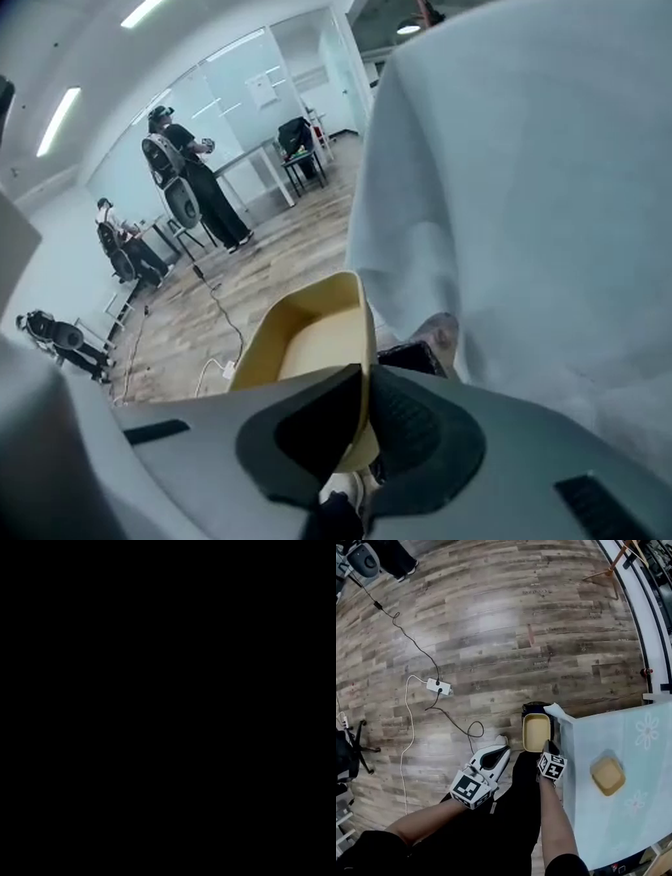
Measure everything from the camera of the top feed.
Prompt: Under 530 cm from the camera, the spot at pixel column 248, row 98?
Response: yes

Prompt: Under 200 cm from the camera, the spot at pixel column 345, row 150?
Response: no

Prompt: Under 100 cm from the camera, the spot at pixel column 291, row 193?
Response: no

